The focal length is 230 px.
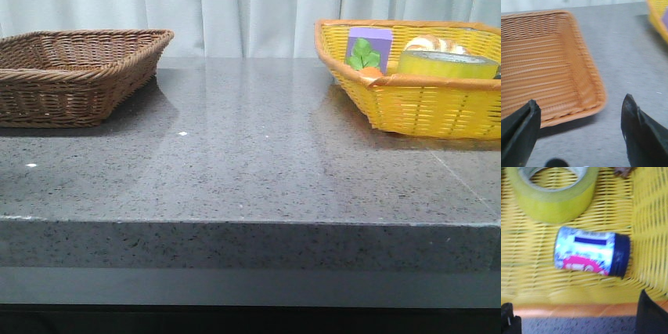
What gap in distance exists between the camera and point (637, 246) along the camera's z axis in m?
0.288

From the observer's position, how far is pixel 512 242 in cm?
29.8

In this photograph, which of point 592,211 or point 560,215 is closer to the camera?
point 560,215

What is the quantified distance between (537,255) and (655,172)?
0.574 feet

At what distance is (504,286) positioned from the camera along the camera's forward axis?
10.74 inches

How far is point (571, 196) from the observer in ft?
0.882

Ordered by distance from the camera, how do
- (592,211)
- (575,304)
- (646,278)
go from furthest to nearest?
(592,211) > (646,278) > (575,304)

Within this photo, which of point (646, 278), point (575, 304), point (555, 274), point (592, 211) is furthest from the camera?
point (592, 211)

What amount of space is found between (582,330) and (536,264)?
9.5 centimetres

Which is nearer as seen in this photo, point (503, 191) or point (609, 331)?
point (609, 331)

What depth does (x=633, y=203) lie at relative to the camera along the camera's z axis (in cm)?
32.1

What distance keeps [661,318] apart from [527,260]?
0.219 metres

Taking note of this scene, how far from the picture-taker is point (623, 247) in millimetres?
245

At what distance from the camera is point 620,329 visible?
267 mm

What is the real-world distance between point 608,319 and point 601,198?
0.162 meters

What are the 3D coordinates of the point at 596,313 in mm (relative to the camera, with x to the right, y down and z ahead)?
(11, 56, 211)

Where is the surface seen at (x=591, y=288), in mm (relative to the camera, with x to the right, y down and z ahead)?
(8, 43, 261)

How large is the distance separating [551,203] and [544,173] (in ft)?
0.339

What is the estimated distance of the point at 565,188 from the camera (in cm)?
27.2

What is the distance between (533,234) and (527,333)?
0.122 m

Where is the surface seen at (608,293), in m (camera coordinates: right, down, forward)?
(0.025, 0.045, 0.246)

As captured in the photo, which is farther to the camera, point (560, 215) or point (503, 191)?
point (503, 191)

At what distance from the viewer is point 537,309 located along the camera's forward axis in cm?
20.7
